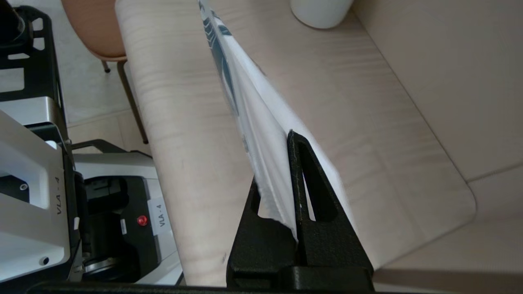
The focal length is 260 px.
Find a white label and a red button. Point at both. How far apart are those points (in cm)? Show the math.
White label: pixel (160, 223), depth ≈ 76.4 cm
Red button: pixel (142, 219), depth ≈ 76.2 cm
Gap across the image ≈ 5.5 cm
Depth gap = 76.4 − 76.2 = 0.2 cm
Total distance = √(gap across the image² + depth gap²) = √(5.5² + 0.2²) = 5.5 cm
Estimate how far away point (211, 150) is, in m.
0.296
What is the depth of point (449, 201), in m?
0.311
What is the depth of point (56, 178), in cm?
41.2
